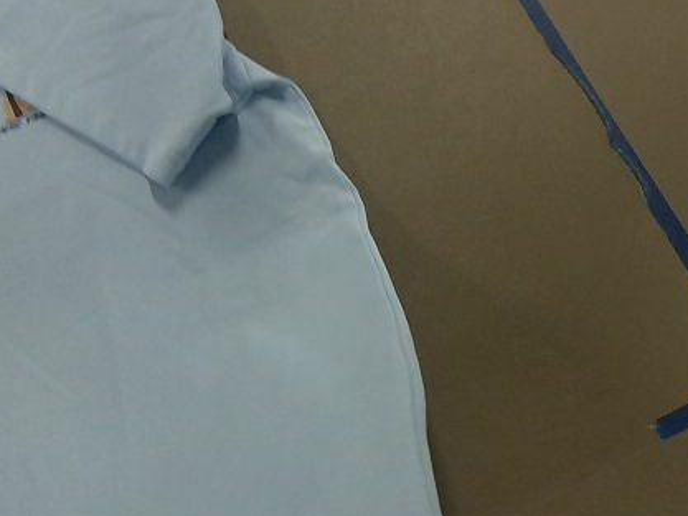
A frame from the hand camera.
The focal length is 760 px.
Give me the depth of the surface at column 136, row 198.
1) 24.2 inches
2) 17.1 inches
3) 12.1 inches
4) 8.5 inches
2
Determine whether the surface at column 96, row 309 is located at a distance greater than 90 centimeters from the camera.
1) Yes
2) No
2
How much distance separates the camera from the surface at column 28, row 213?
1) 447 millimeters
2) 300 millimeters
1
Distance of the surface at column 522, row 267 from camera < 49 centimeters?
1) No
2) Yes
2
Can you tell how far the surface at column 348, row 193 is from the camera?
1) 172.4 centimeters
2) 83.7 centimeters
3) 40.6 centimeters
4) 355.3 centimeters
3
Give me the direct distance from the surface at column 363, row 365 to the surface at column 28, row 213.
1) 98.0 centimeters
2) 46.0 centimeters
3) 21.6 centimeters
3
